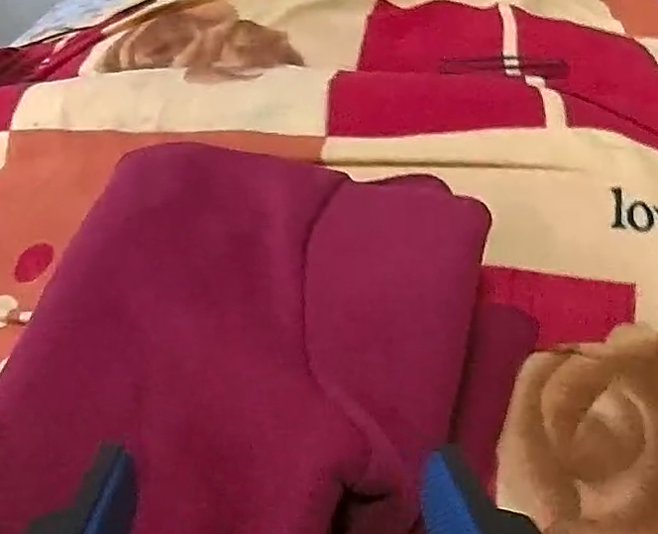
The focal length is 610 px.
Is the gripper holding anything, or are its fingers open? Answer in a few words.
Nothing clearly held; fingers are apart.
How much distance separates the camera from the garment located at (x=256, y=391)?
I'd say 19.7 cm.
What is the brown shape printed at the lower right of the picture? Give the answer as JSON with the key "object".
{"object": "rose"}
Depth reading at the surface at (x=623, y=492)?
About 20.7 cm.
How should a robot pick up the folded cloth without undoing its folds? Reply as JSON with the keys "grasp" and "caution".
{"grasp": "pinch all the layers together at a folded edge and lift slowly", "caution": "avoid catching only the top layer or the sheet underneath"}
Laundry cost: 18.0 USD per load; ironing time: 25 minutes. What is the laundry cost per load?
The laundry cost is 18.0 USD per load.
